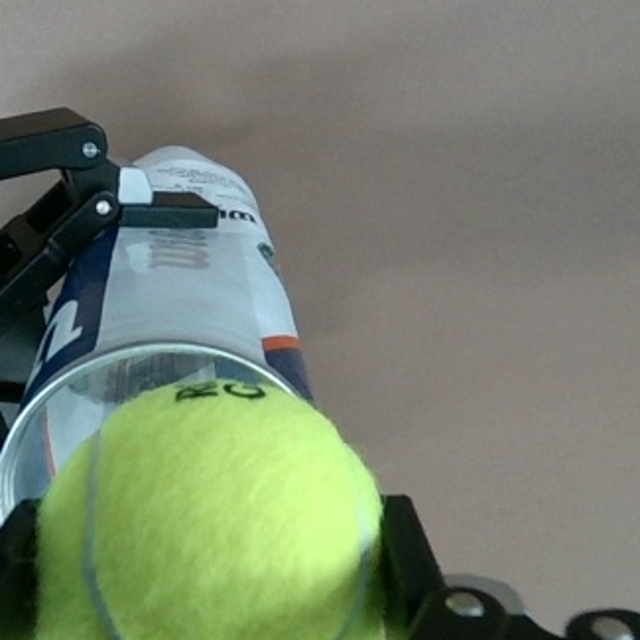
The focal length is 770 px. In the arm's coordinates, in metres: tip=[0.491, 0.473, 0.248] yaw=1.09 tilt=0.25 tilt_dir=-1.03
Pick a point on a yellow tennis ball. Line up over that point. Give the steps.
Yellow tennis ball: pixel (211, 542)
Where the gripper would land: (302, 208)
Error right in the image ≈ 0.007 m (measured parallel to the ground, though from here the point appears left of the landing spot)
Error up in the image ≈ 0.025 m (measured parallel to the ground, though from here the point appears below the landing spot)
Image right, in the arm's axes = (cos(yaw), sin(yaw)) = (cos(1.09), sin(1.09)) = (0.462, 0.887)
Image up, in the arm's axes = (-sin(yaw), cos(yaw)) = (-0.887, 0.462)
Move = error right × image right + error up × image up = 0.007 × (0.462, 0.887) + 0.025 × (-0.887, 0.462) = (-0.019, 0.018) m
New position = tip + move = (0.491, 0.473) + (-0.019, 0.018) = (0.472, 0.491) m
Distance to move = √((-0.019)² + 0.018²) = 0.026 m
Lined up before moving (within 0.02 m)? 0.026 ≥ 0.02, so no
